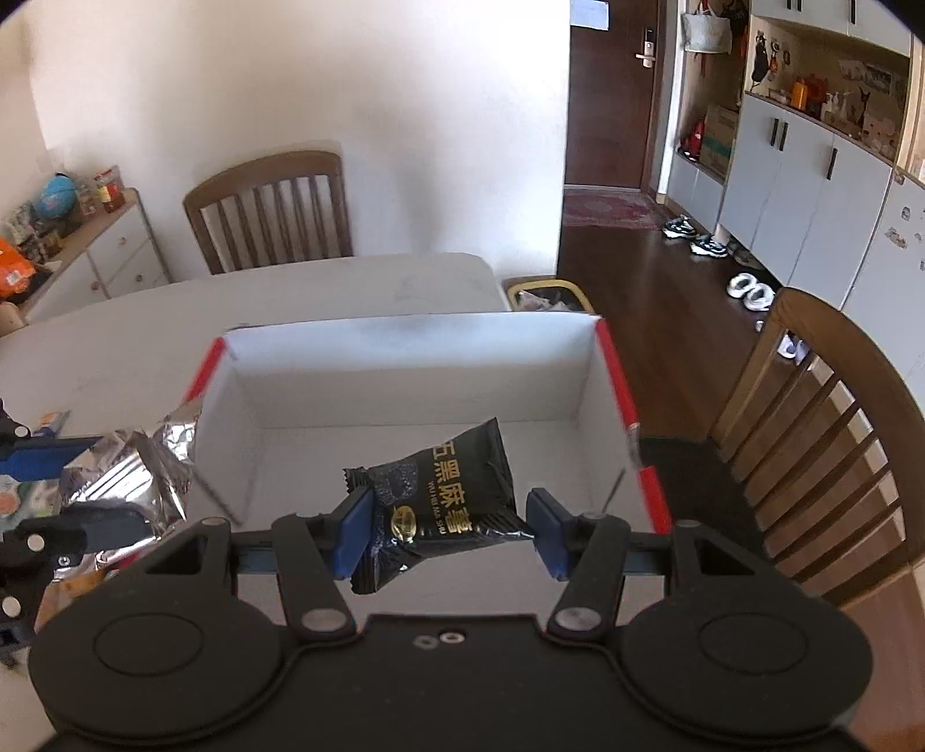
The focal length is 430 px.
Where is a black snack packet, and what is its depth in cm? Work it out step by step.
Location: (444, 500)
Endpoints: (408, 456), (441, 555)
Apparent size = sqrt((441 - 408)^2 + (555 - 456)^2) = 104 px
True size: about 3.4 cm
Distance = focal length * true size / apparent size = 430 * 3.4 / 104 = 14.1 cm
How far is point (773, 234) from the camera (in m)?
1.483
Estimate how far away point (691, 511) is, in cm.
59.5
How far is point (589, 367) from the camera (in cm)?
30.4
